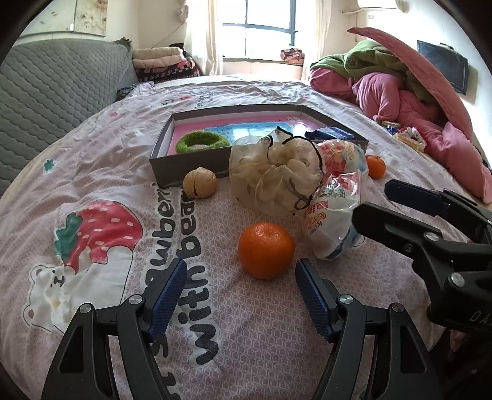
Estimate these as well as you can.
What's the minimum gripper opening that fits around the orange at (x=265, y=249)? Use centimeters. I'd say 3.7 cm.
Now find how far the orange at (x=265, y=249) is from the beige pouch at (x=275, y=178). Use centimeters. roughly 5.7 cm
